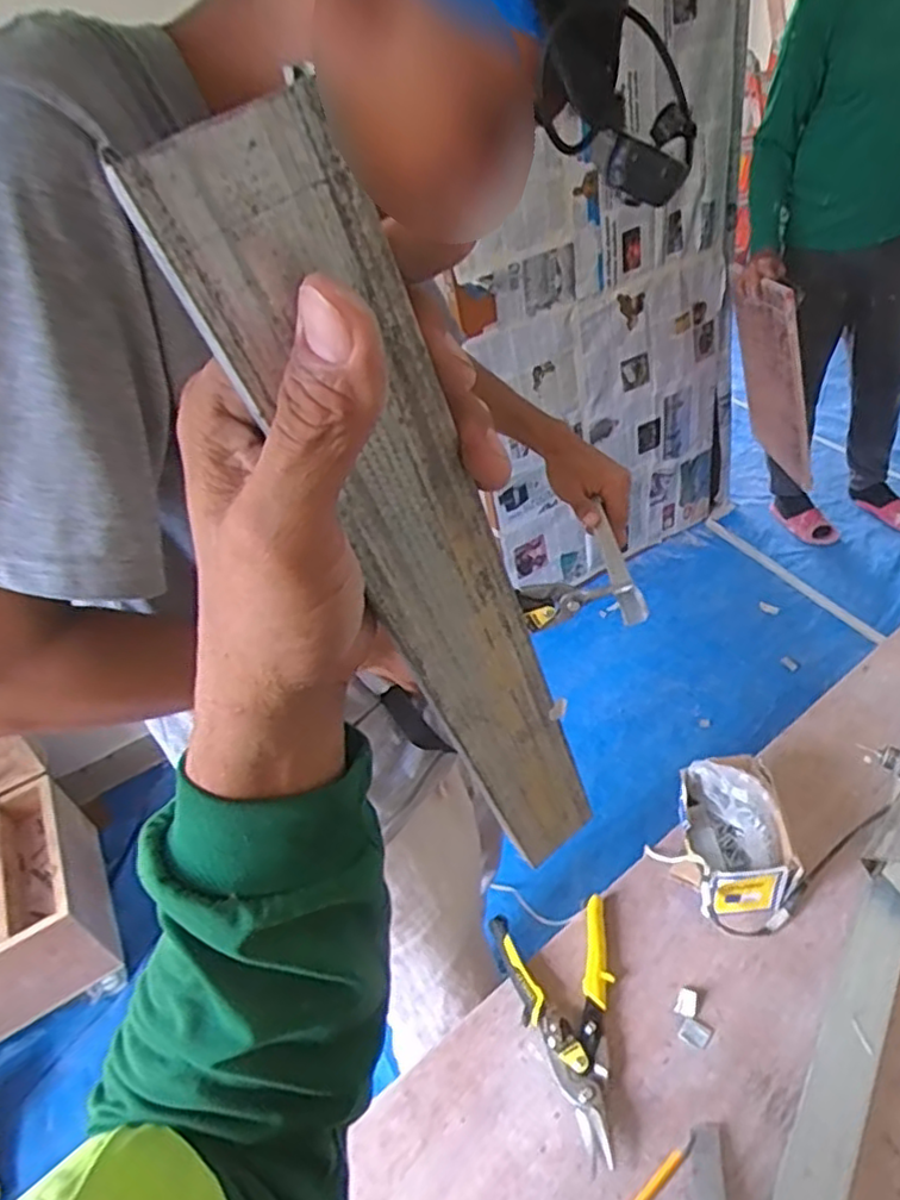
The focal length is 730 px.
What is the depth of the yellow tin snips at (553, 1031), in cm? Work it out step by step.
Endpoints: (497, 917), (613, 1169)
True span ≈ 27.7 cm
Span in the image = √((613 - 497)² + (1169 - 917)²) = 277 px
Distance from the camera = focal length · true span / span in the image = 730 · 27.7 / 277 = 73.0 cm
